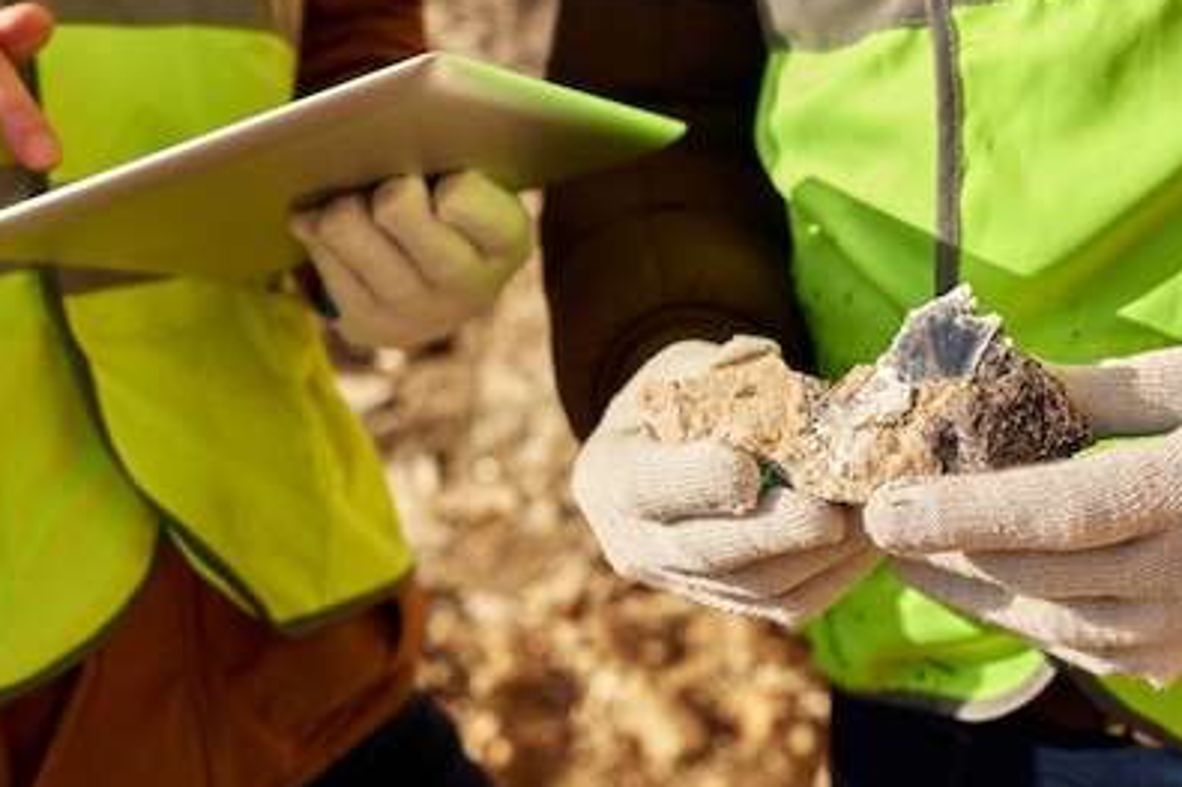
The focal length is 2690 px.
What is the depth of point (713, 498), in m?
0.807
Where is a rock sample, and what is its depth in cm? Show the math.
Location: (878, 405)
Endpoints: (644, 417), (1063, 399)
Apparent size = √((1063 − 644)² + (417 − 399)²) = 419 px
Physical size ≈ 12.4 cm
Depth = focal length × physical size ÷ apparent size = 2690 × 12.4 ÷ 419 = 79.6 cm
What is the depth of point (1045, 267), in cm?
88.4
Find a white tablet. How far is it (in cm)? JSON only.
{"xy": [306, 166], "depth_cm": 91.6}
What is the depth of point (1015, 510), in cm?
74.0
